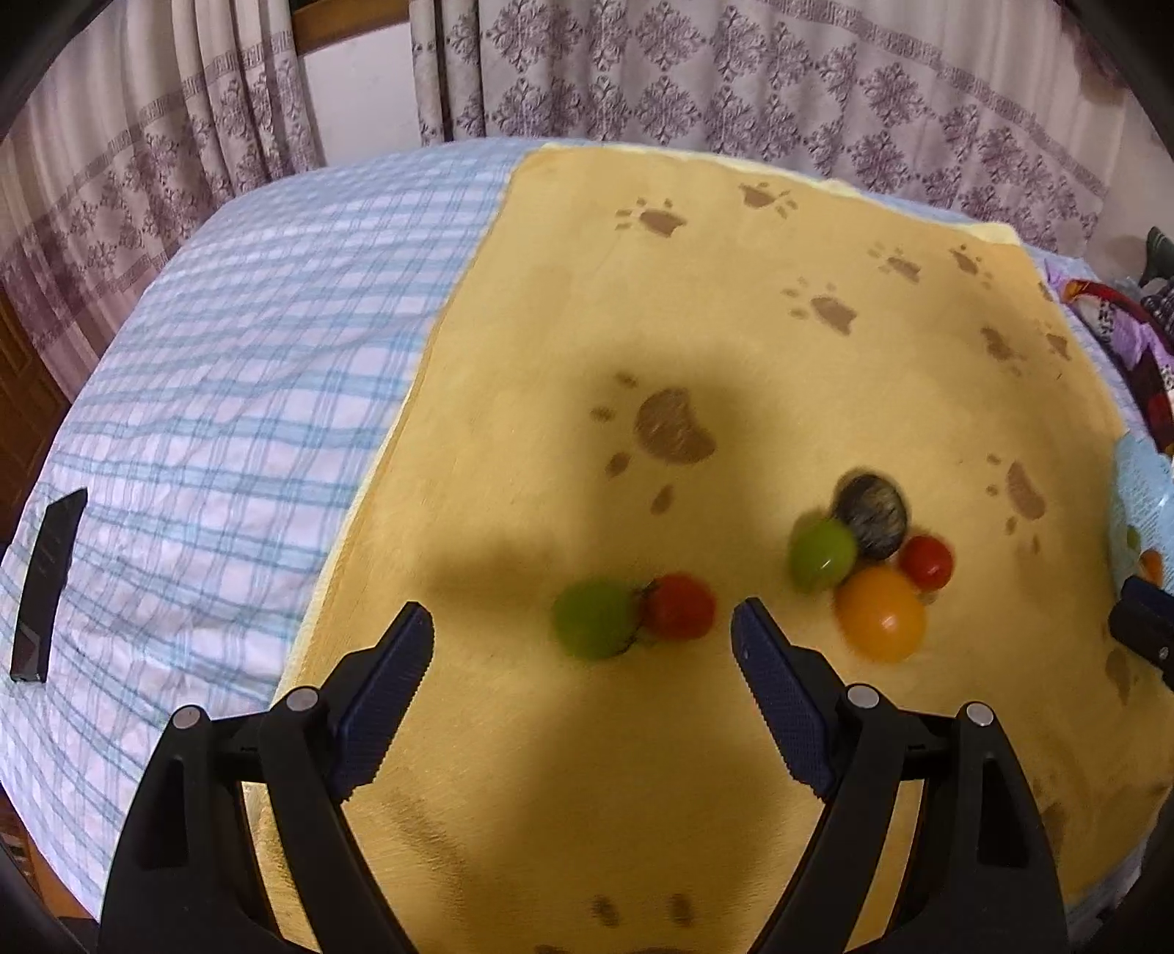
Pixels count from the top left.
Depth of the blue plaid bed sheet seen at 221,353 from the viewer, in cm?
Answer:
About 25.2 cm.
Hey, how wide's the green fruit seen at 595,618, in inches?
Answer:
About 1.2 in.
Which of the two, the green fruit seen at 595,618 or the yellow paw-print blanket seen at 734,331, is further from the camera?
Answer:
The yellow paw-print blanket.
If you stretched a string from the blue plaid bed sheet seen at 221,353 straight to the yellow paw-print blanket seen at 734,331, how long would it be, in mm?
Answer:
About 367 mm.
